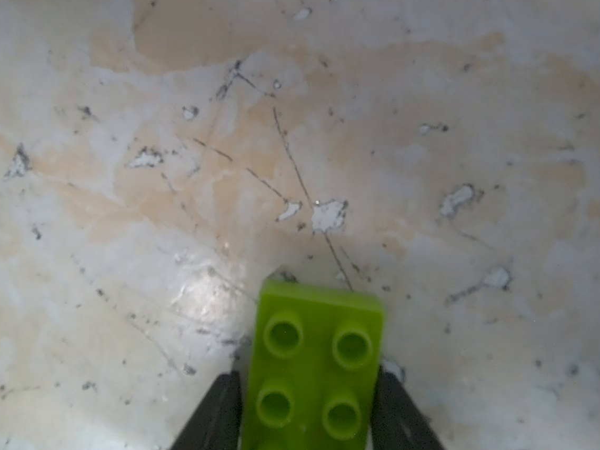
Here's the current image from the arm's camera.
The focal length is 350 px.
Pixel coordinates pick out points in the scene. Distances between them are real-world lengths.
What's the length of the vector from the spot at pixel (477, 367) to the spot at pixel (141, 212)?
About 94 mm, straight-line.
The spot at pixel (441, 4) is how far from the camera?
Somewhere near 81 mm.
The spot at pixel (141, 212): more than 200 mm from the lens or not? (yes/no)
No.
